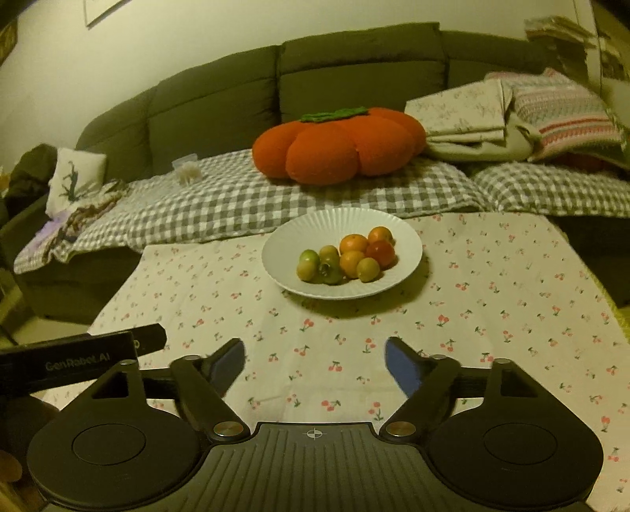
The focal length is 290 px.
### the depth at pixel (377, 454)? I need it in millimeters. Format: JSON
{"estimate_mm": 49}

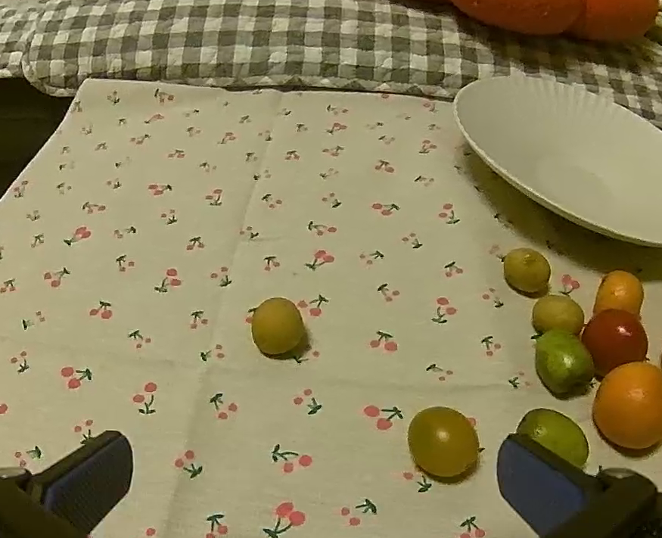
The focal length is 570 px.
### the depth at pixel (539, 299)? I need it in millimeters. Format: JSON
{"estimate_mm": 283}

